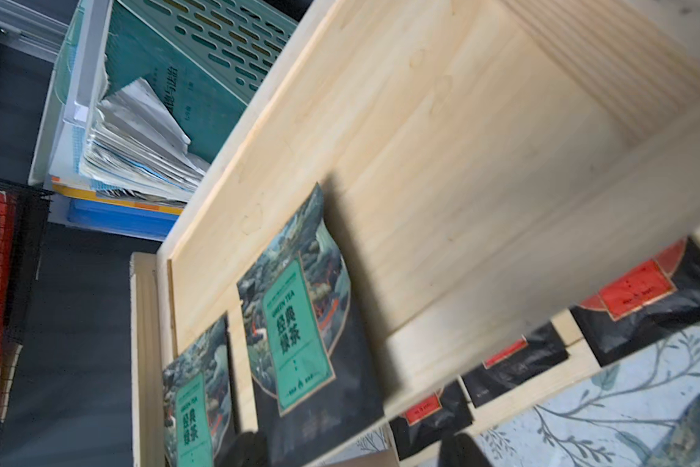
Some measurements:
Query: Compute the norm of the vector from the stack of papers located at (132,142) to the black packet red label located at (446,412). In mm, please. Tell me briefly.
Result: Around 335 millimetres.
